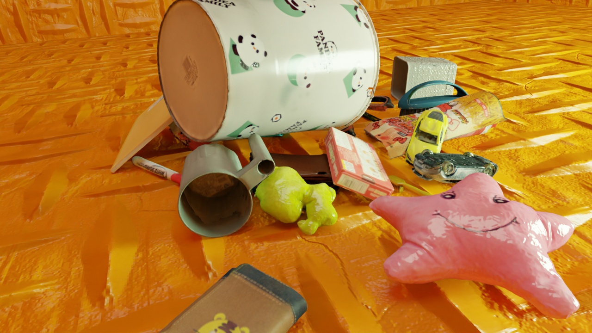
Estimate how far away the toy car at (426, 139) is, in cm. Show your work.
Endpoints: (432, 108), (412, 164)
Actual span: about 9.0 cm
Span in pixels = sqrt((432 - 412)^2 + (164 - 108)^2) = 59 px
Focal length: about 420 px
Depth = focal length * actual span / span in pixels = 420 * 9.0 / 59 = 64.1 cm
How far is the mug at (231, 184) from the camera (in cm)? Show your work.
Endpoints: (215, 143), (215, 237)
Actual span: about 11.5 cm
Span in pixels = 237 - 143 = 94 px
Depth = focal length * actual span / span in pixels = 420 * 11.5 / 94 = 51.4 cm
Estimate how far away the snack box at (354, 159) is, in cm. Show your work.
Endpoints: (327, 157), (393, 186)
Actual span: about 10.1 cm
Span in pixels = sqrt((393 - 327)^2 + (186 - 157)^2) = 72 px
Depth = focal length * actual span / span in pixels = 420 * 10.1 / 72 = 58.9 cm
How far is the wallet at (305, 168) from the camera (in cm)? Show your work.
Endpoints: (270, 153), (338, 188)
Actual span: about 10.8 cm
Span in pixels = sqrt((338 - 270)^2 + (188 - 153)^2) = 76 px
Depth = focal length * actual span / span in pixels = 420 * 10.8 / 76 = 59.7 cm
